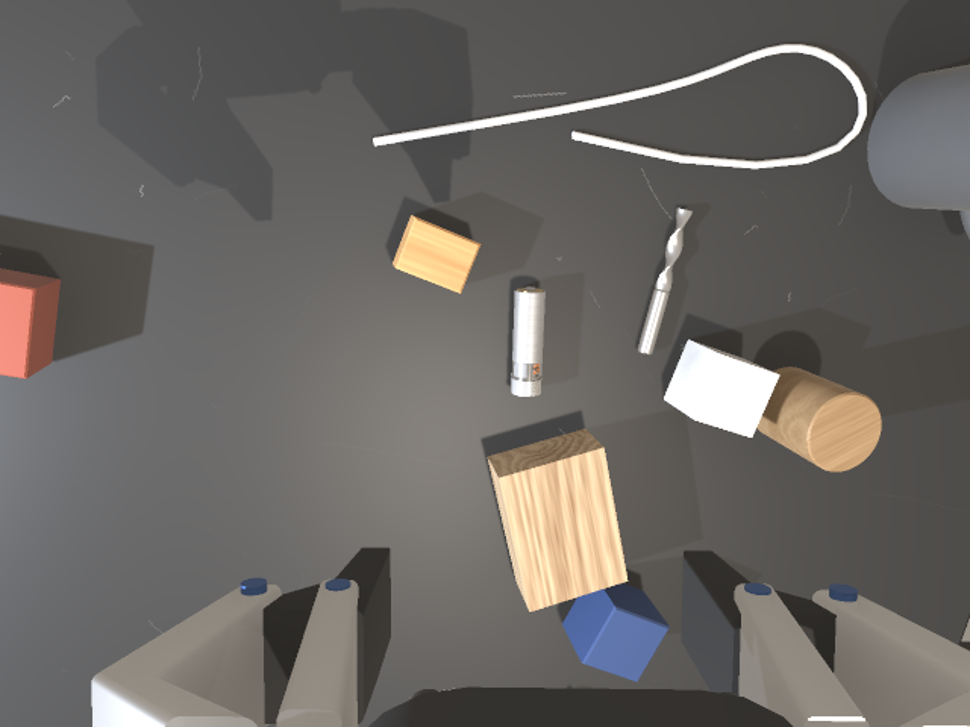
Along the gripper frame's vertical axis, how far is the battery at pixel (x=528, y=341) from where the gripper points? 1.9 inches up
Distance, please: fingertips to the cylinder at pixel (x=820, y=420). About 8.9 inches
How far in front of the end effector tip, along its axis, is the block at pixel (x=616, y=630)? About 7.5 inches
